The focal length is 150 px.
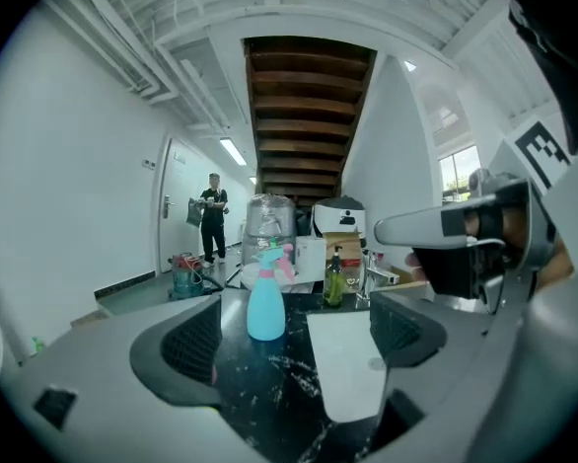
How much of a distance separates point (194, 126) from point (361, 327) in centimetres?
306.5

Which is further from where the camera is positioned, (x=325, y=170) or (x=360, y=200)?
(x=325, y=170)

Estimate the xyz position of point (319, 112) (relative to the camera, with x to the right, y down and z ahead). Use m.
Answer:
(0.323, -1.353, 1.374)

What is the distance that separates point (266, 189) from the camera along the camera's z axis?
8.121 ft

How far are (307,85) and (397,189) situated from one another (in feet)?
4.496

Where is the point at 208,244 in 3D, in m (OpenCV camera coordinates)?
(-1.439, 0.238, 2.518)

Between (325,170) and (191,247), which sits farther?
(191,247)

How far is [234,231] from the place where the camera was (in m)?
4.520

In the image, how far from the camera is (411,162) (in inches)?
32.73

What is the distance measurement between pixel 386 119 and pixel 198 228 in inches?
131.95

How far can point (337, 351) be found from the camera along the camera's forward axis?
23.8 centimetres

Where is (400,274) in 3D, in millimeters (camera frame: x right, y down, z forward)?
(867, 353, 967)

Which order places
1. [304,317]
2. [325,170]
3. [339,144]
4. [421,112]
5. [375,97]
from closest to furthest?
[304,317] < [421,112] < [375,97] < [339,144] < [325,170]

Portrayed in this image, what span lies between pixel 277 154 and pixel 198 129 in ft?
5.263

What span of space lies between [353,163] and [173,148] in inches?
108.31

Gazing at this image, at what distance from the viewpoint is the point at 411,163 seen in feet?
2.728

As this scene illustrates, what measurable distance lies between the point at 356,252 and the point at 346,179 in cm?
155.4

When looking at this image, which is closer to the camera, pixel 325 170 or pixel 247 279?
pixel 247 279

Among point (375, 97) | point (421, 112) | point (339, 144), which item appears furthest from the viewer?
point (339, 144)

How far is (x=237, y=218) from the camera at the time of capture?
15.659 feet

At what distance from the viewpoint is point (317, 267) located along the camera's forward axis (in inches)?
43.99

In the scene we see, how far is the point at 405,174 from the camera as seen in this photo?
0.911 m

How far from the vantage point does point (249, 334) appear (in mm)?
289
